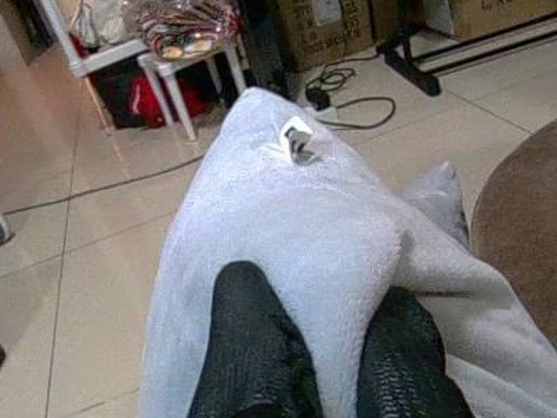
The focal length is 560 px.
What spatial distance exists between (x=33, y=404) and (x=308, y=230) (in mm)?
1053

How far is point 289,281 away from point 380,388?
20 mm

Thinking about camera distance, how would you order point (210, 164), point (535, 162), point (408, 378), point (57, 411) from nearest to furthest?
1. point (408, 378)
2. point (210, 164)
3. point (535, 162)
4. point (57, 411)

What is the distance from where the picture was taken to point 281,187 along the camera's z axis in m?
0.132

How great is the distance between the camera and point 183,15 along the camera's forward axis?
1.616 metres

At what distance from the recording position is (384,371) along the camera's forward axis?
0.204ft

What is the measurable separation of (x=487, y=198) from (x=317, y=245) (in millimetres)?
445

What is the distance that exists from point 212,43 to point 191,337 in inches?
62.91

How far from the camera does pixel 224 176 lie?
0.162m

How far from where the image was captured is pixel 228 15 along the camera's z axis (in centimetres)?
164.8

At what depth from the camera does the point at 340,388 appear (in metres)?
0.063

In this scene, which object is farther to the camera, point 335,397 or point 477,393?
point 477,393

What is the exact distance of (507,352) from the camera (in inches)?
4.58

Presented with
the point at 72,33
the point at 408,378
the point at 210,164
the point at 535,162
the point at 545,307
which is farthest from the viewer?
the point at 72,33

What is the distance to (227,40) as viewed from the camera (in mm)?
1656

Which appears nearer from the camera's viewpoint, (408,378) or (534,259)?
(408,378)

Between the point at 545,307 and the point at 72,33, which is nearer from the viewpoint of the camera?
the point at 545,307

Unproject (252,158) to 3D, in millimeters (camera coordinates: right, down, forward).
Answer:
(-7, -14, 165)

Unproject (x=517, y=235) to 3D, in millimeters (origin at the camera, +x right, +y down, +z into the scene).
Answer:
(176, 20, 413)

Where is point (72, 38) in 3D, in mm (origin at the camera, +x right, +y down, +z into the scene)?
(-708, -585, 1974)

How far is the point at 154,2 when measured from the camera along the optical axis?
1.611 metres

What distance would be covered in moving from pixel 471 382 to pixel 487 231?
36.0 cm

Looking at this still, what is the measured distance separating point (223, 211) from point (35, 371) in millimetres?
1071
